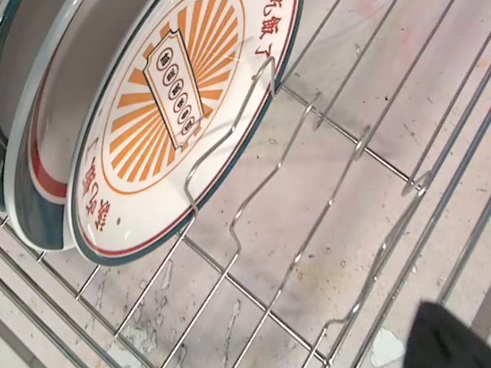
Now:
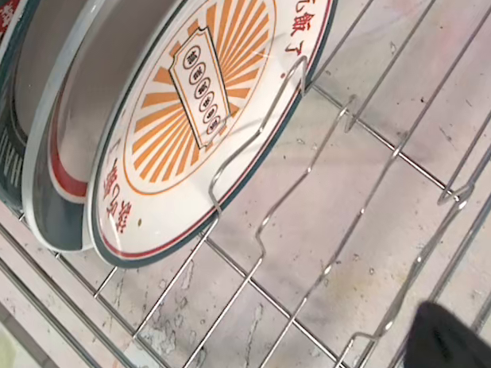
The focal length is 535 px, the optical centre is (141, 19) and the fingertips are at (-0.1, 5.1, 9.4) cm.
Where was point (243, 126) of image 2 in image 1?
[217, 127]
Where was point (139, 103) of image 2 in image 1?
[114, 103]
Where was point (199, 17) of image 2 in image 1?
[170, 21]
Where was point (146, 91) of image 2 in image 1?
[121, 92]
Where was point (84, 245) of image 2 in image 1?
[66, 244]
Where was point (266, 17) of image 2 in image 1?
[235, 20]
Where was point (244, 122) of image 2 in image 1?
[218, 123]
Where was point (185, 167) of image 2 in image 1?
[162, 167]
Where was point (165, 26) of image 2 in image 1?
[137, 28]
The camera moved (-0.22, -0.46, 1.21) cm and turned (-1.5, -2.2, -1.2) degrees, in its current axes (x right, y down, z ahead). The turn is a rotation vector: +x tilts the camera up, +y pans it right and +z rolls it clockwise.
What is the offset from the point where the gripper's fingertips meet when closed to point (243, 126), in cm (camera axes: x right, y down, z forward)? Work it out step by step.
Same point in image 1: (217, 127)
Lens distortion: small, but non-square pixels can throw off triangulation
Estimated depth ≈ 29.5 cm
Right of the camera ≈ 5.7 cm
Down from the camera ≈ 5.5 cm
Offset = (right, down, depth) − fingertips = (5.7, 5.5, 29.5) − (-0.1, 5.1, 9.4) = (5.8, 0.4, 20.1) cm
If I closed now, would that point be between the fingertips? no
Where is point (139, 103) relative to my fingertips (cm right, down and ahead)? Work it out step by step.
Same point in image 1: (114, 103)
Lens distortion: small
Without the rotation = (114, 103) rotated by (1.5, 2.2, 1.2) degrees = (133, 88)
Shift in y = 88 − 103 = -15 px
Pixels from centre = 88 − 19 = 69 px
Depth = (focal length × move down − pixels from centre × move ahead) ÷ shift = (535 × (-0.46) − 69 × 1.21) ÷ (-15) = (-246.1 − 83.49) ÷ (-15) = -329.59 ÷ (-15) = 22.0 cm
Right of the camera ≈ -0.1 cm
Down from the camera ≈ 3.2 cm
Offset = (right, down, depth) − fingertips = (-0.1, 3.2, 22.0) − (-0.1, 5.1, 9.4) = (0.0, -1.9, 12.6) cm
If I closed now, would that point be between the fingertips? no
